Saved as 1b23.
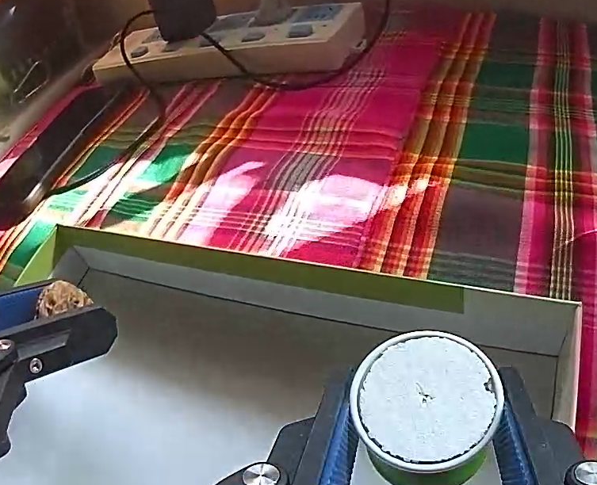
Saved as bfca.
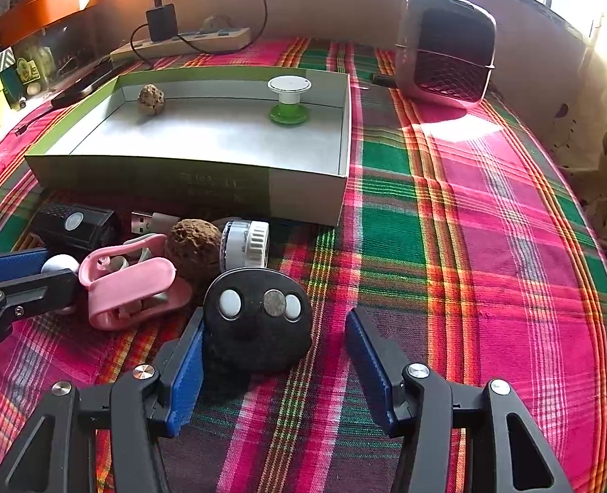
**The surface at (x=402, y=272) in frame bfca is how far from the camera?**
I'd say 0.147 m.

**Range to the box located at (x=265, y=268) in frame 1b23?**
It's about 0.181 m away.

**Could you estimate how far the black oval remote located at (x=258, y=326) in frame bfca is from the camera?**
About 0.108 m.

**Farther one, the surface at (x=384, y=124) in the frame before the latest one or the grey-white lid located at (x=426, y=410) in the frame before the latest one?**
The surface at (x=384, y=124) in the frame before the latest one lies farther out.

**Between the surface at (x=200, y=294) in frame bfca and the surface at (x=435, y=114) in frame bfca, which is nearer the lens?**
It's the surface at (x=200, y=294) in frame bfca.

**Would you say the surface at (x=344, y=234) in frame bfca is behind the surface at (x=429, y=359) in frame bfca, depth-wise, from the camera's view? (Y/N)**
Y

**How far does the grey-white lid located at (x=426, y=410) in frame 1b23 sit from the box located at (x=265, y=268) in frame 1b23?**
0.096 m or so.

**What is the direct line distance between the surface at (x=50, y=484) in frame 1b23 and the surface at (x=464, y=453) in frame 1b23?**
approx 0.182 m

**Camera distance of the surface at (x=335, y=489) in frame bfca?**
Maybe 0.084 m.

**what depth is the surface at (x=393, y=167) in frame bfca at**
Estimated at 0.200 m.

